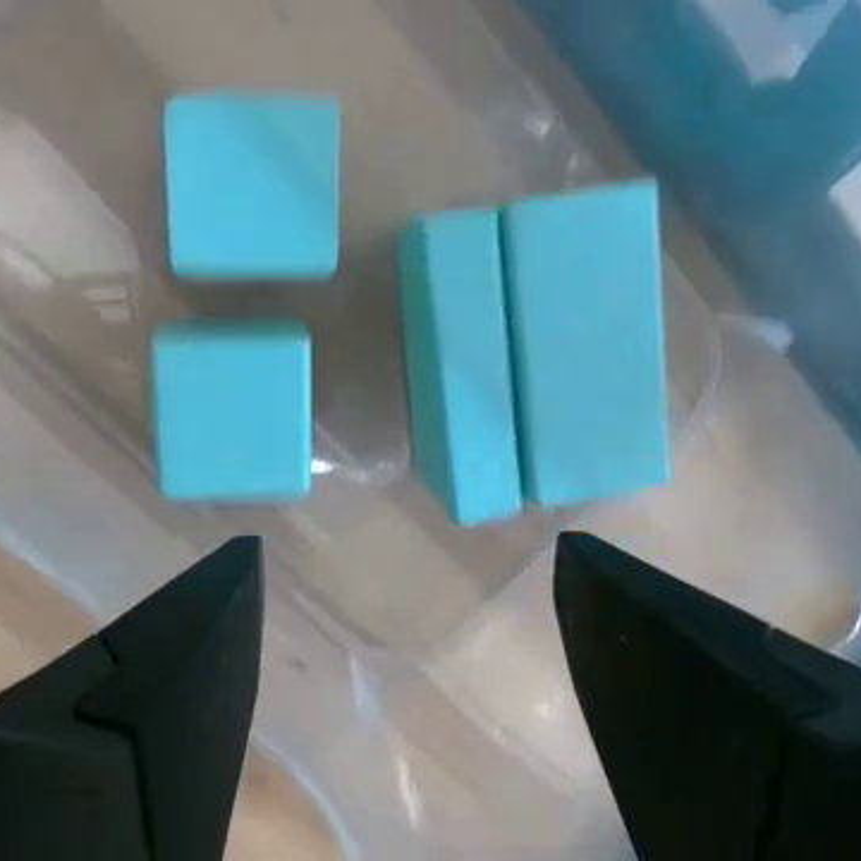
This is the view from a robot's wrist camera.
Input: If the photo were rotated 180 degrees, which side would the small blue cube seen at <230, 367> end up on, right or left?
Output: Right
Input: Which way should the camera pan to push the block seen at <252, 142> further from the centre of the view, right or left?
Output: Right
